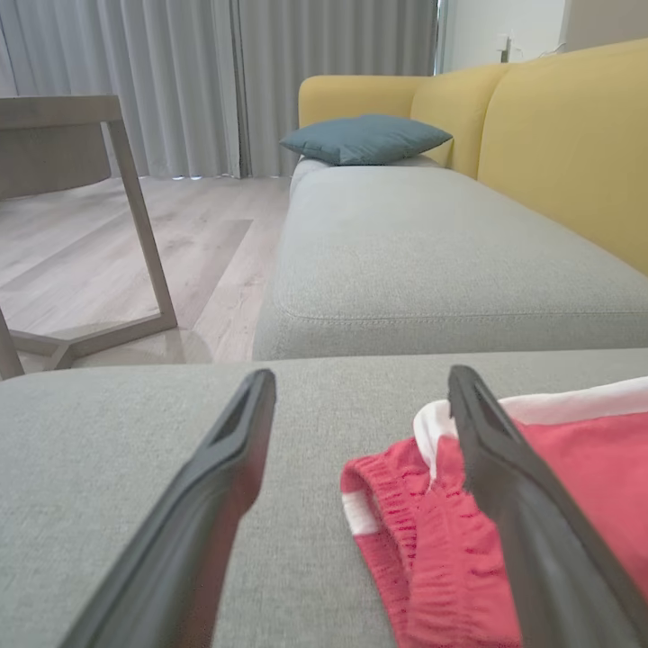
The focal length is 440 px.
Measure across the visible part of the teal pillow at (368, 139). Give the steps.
Actual size ≈ 62.7 cm
Edges: (283, 139), (447, 139)
Apparent size = 447 − 283 = 164 px
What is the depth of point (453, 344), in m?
0.518
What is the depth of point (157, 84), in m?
3.107
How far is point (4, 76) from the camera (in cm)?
288.6
